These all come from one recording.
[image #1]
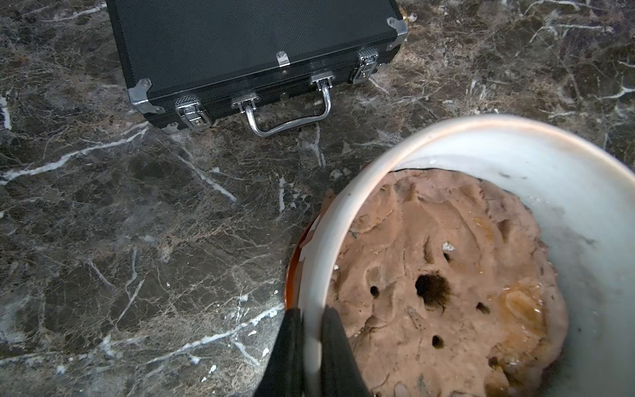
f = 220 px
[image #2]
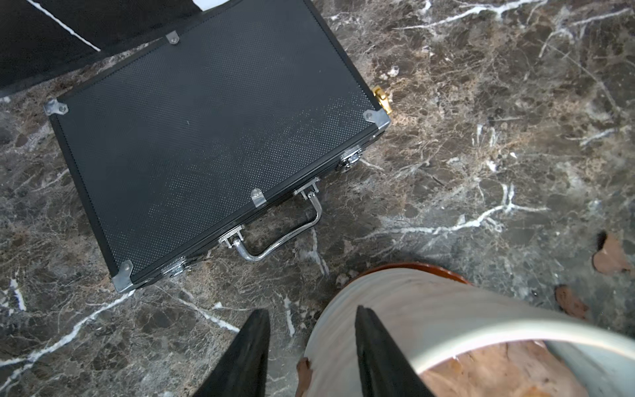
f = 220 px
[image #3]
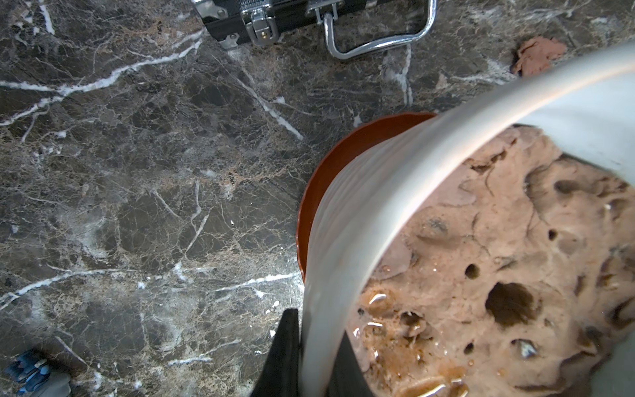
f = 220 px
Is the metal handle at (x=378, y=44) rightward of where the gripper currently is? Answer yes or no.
yes
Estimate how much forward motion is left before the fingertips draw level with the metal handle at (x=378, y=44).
182 millimetres
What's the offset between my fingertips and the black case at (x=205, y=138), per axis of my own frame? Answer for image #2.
105 millimetres left, 34 millimetres up and 158 millimetres forward
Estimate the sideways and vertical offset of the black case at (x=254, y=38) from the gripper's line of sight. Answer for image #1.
59 millimetres left and 117 millimetres up
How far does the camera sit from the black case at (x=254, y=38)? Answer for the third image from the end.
227 millimetres
